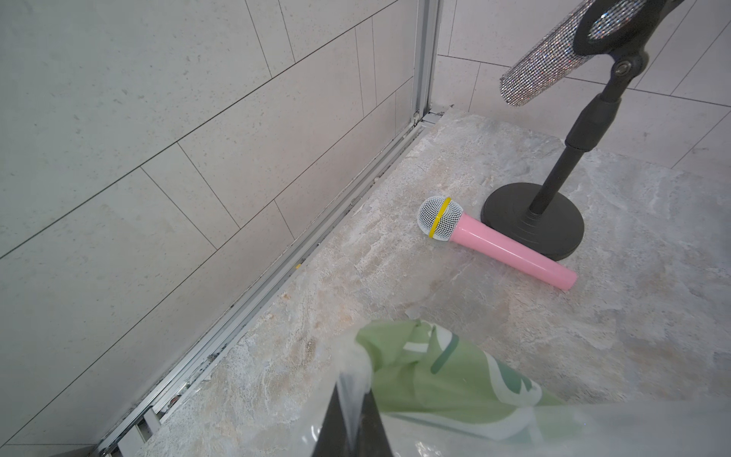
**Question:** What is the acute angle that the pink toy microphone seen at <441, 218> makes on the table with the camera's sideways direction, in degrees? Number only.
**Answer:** 25

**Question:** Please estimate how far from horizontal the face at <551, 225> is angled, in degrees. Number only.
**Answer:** 6

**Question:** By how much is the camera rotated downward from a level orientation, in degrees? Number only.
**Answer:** 53

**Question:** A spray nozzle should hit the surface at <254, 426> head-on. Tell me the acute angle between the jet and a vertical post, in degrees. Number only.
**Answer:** 0

